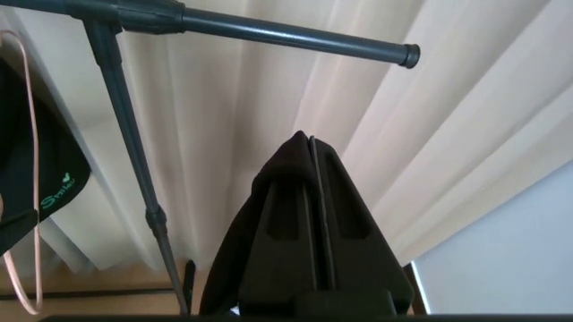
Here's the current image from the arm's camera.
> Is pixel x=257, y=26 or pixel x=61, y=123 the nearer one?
pixel x=257, y=26
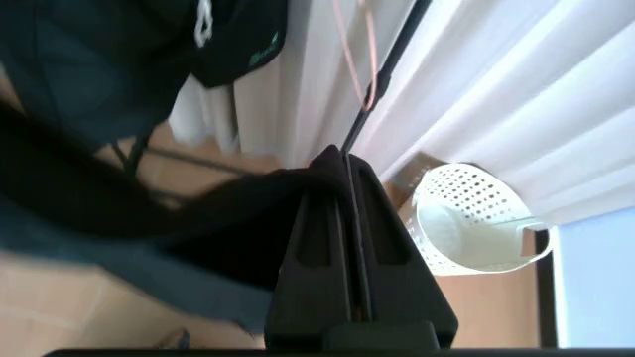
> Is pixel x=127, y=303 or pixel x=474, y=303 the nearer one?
pixel x=127, y=303
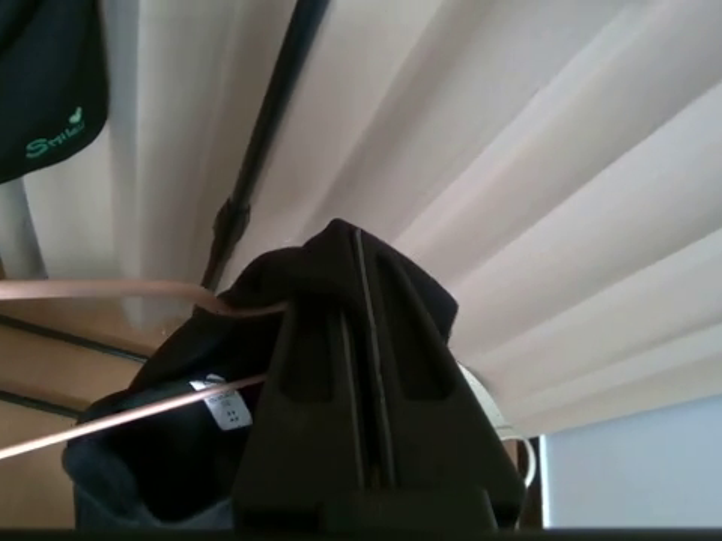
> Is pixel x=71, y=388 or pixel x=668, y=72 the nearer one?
pixel x=668, y=72
